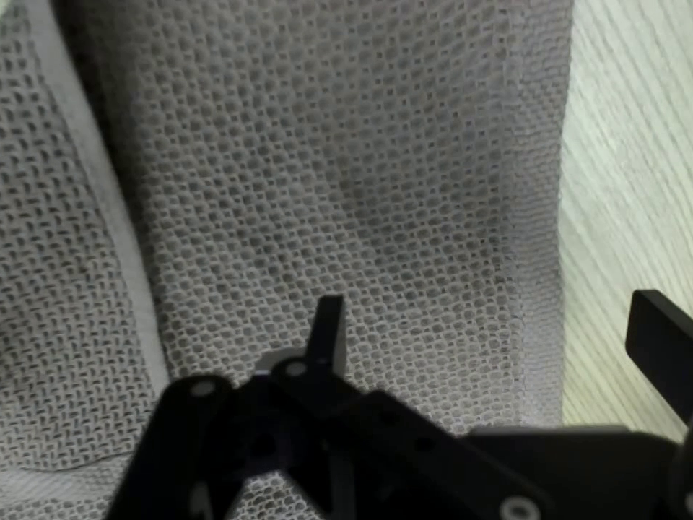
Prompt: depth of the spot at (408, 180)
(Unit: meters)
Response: 0.178 m

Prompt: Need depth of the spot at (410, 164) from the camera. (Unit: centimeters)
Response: 17.5 cm

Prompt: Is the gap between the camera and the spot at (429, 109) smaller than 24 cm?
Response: Yes

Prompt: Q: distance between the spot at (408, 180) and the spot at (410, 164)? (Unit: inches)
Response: 0.2 in

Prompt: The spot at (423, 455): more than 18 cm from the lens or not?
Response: No

